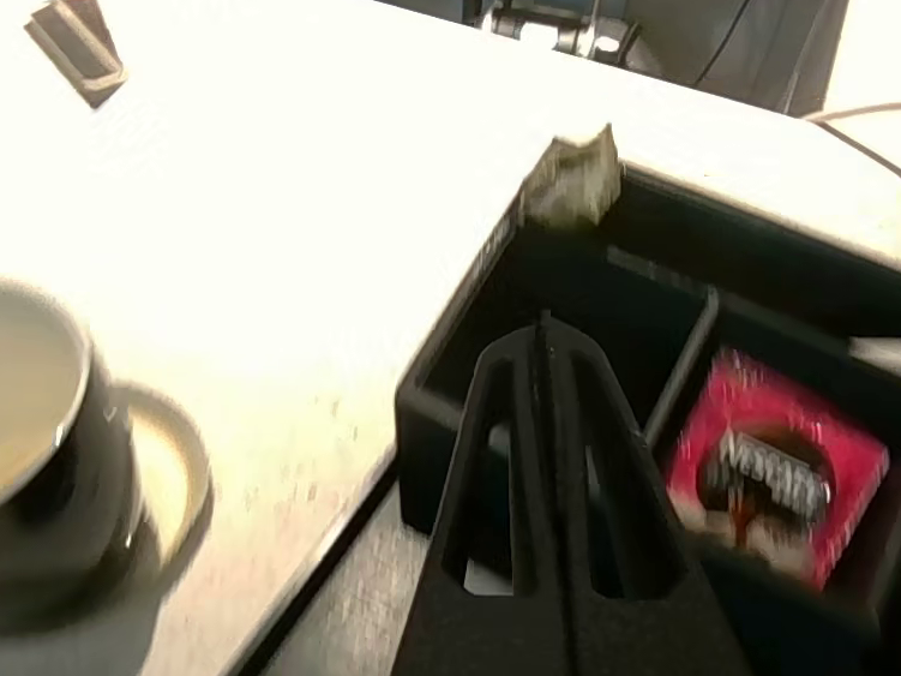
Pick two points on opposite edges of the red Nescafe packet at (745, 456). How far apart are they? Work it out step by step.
Real span ≈ 5.9 cm
Endpoints: (684, 426), (861, 514)
Span in the image = √((861 - 684)² + (514 - 426)²) = 198 px
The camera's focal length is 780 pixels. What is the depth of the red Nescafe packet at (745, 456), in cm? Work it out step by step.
Depth = focal length × real span / span in the image = 780 × 5.9 / 198 = 23.2 cm
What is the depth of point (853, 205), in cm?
42.5
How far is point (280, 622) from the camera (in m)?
0.252
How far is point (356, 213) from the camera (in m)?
0.397
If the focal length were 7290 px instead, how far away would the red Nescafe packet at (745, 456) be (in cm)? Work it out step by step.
Depth = focal length × real span / span in the image = 7290 × 5.9 / 198 = 217.2 cm
